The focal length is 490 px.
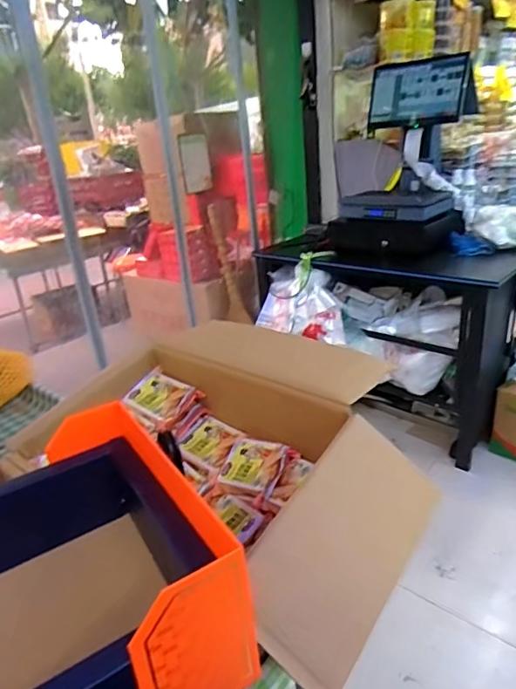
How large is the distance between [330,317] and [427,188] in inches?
25.55

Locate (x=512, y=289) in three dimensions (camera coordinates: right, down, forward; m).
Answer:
(0.823, -0.176, 1.588)

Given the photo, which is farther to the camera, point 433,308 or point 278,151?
point 278,151

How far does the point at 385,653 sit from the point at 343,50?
2.235 meters

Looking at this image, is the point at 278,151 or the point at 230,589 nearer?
the point at 230,589

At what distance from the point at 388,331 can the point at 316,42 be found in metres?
1.302

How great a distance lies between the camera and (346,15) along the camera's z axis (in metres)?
2.069

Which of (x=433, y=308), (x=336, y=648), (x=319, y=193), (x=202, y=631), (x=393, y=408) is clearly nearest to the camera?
(x=202, y=631)

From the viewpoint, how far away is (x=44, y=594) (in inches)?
18.61

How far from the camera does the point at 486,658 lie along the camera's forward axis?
114.1cm

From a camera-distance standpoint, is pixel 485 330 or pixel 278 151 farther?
pixel 278 151

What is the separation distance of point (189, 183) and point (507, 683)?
7.604 ft

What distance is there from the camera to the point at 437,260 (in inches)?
67.23

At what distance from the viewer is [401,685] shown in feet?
3.583

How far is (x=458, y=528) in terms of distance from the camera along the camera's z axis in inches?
57.26

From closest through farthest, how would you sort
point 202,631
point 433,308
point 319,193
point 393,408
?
point 202,631
point 433,308
point 393,408
point 319,193

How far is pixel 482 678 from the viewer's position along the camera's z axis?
1098 mm

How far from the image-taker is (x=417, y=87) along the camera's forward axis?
1.793 meters

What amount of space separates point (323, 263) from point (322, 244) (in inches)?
5.08

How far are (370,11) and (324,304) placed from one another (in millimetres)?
1327

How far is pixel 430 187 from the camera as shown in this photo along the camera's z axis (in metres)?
1.870

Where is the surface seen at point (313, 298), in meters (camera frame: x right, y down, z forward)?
(0.206, -0.170, 1.828)

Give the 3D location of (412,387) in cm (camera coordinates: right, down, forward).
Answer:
(55.5, 15.5, 176.2)
